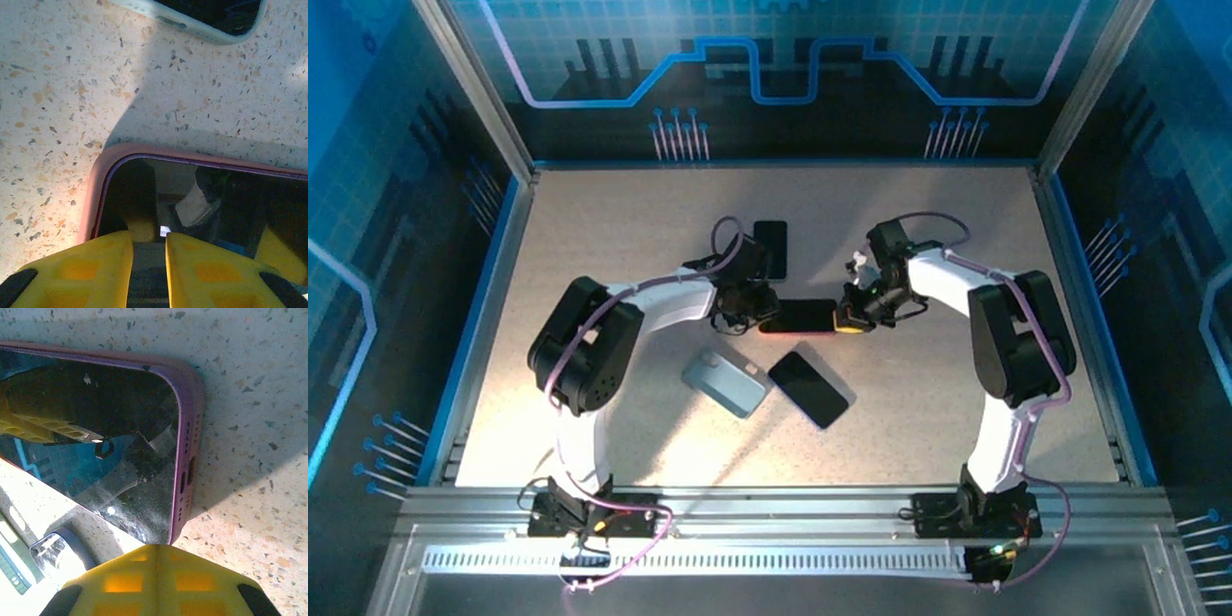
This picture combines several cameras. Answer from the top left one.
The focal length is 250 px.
The distance from the camera to the pale-rimmed phone at [208, 16] is 9.0 centimeters.
The distance of the pale-rimmed phone at [208, 16] from the point at [117, 39] is about 3.4 centimeters.
Of the point at [228, 175] and the point at [113, 157], the one farther from the camera is the point at [228, 175].
Looking at the point at [117, 39] and the point at [278, 147], what sits nearer the lens is the point at [117, 39].
The segment joining the point at [133, 287] and the point at [72, 242] has a length of 3.1 centimeters.
From the viewpoint of this photo, the point at [133, 287] is 9.9 centimeters away.
The z-distance from the camera to the point at [72, 242] is 9.5 centimeters.
